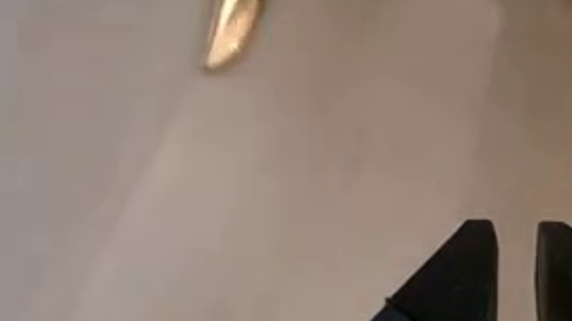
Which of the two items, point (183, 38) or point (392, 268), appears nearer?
point (392, 268)

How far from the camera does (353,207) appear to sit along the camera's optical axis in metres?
0.210

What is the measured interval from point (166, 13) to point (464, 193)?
0.115 m

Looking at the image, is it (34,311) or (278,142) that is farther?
(278,142)

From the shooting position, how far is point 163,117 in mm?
220

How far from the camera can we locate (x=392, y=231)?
207mm

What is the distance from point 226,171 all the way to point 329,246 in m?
0.038

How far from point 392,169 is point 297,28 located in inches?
2.43

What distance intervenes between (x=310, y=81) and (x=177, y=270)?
75mm

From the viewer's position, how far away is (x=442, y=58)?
0.240 metres

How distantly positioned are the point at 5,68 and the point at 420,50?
0.131m

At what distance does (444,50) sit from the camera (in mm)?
242

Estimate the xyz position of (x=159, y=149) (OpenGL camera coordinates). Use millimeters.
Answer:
(-36, 4, -215)

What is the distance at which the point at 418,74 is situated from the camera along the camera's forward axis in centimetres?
23.6

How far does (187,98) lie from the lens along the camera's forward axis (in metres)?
0.224

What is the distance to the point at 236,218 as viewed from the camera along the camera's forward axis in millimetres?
206

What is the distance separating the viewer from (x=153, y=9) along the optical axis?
0.784ft

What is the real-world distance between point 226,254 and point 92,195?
0.041m

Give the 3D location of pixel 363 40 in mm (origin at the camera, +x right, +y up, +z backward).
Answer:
(28, 42, -241)

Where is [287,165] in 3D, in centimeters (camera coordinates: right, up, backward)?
(0.1, -0.2, -21.6)
